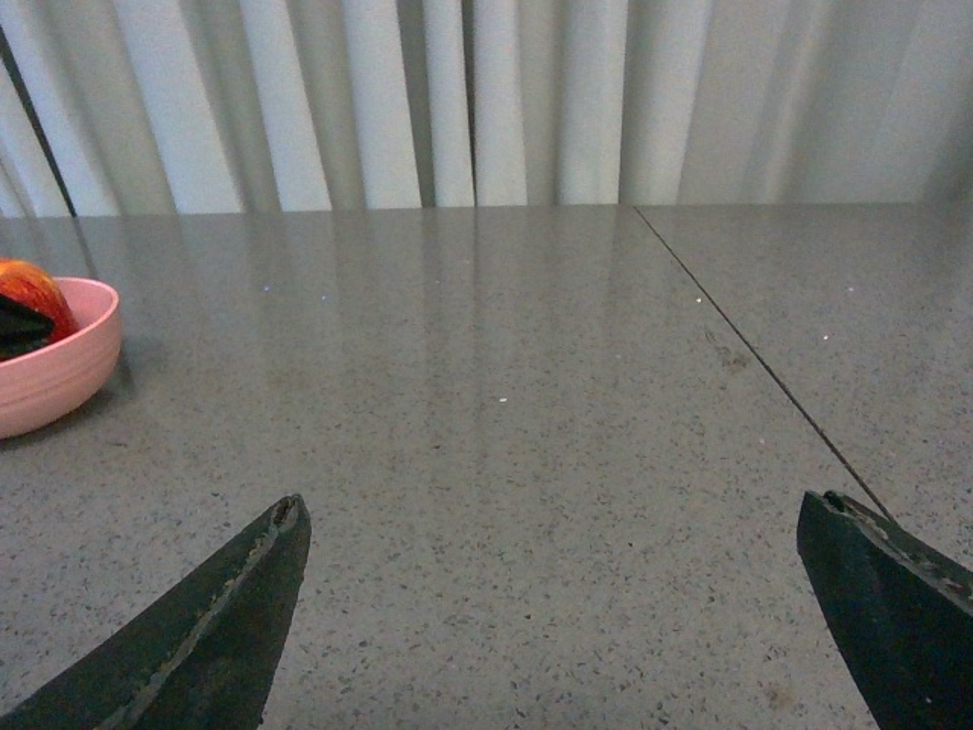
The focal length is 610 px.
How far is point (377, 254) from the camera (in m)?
0.579
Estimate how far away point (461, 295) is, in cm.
49.0
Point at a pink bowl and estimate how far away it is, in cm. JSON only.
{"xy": [46, 384], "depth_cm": 29.6}
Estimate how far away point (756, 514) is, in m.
0.272
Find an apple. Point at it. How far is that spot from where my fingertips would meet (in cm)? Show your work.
Where the fingertips would meet: pixel (534, 508), depth: about 10.0 cm
Apple: pixel (28, 285), depth: about 33.1 cm
Forward = object depth - fingertip depth = 33.1 - 10.0 = 23.1 cm
Right of the fingertips: about -26.2 cm
Down from the fingertips: about -7.1 cm
Distance = sqrt(forward^2 + right^2 + down^2) = sqrt(23.1^2 + (-26.2)^2 + (-7.1)^2) = 35.6 cm
